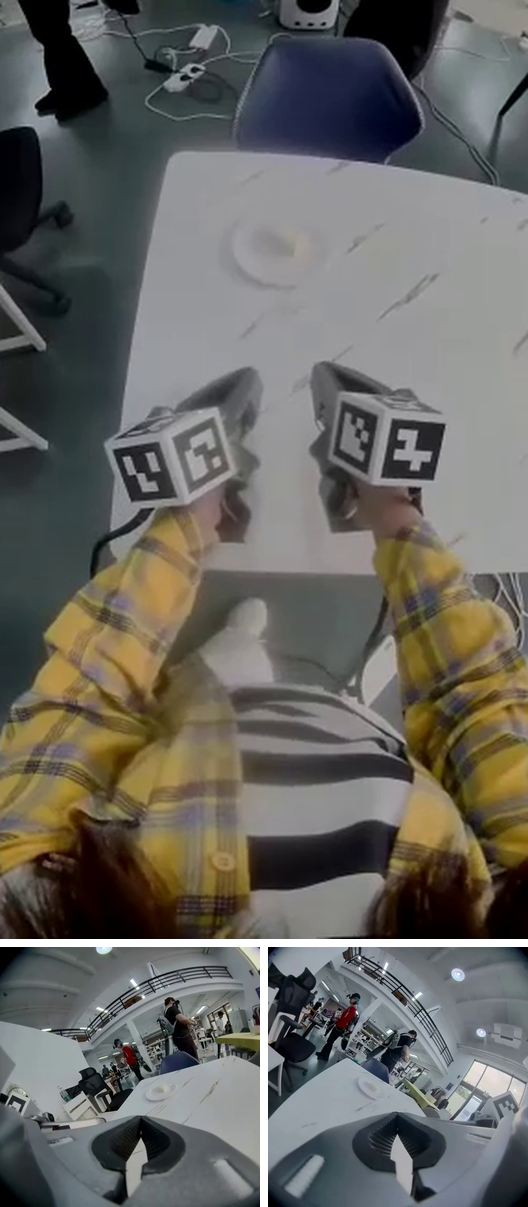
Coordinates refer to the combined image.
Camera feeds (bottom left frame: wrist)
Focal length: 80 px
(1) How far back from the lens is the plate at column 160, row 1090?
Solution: 32.5 centimeters
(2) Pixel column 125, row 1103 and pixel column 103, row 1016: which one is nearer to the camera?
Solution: pixel column 125, row 1103
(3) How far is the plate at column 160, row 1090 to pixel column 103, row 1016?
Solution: 423.7 centimeters
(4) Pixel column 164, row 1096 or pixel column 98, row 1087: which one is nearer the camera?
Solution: pixel column 164, row 1096
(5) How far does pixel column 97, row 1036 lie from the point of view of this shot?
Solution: 319.2 centimeters
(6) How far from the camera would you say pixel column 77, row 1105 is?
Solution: 88.6 centimeters
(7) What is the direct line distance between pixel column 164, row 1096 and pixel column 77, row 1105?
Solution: 105.8 centimeters
